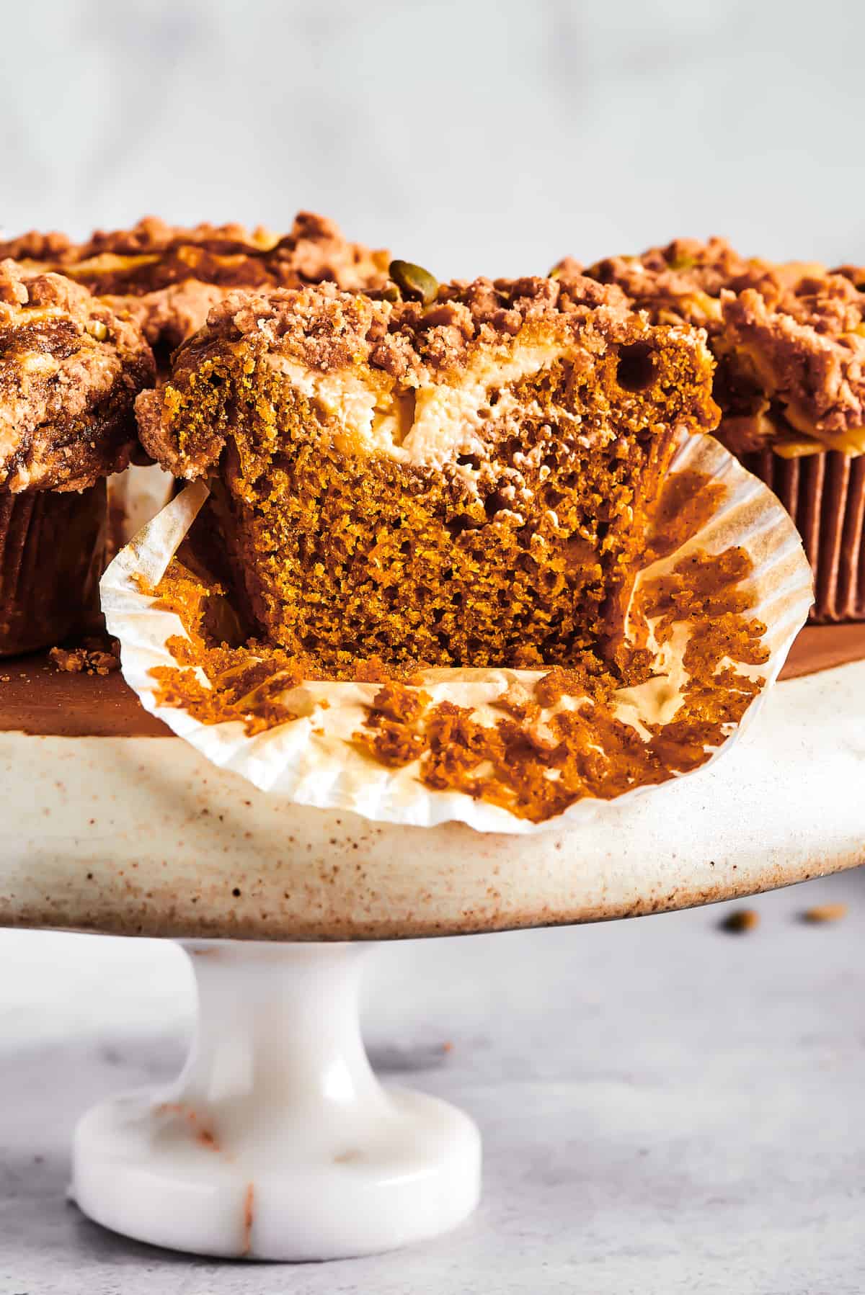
Operator: Along its longest axis, how long is the muffin top at (420, 361), in cm?
Robot: around 8.1 centimetres
Operator: what is distance of the pleated paper liner at (506, 699) to the camera
[cm]
Robot: around 34.6 centimetres
Operator: Give me the range from the camera to the muffin top at (420, 361). [cm]
Robot: around 35.6 centimetres
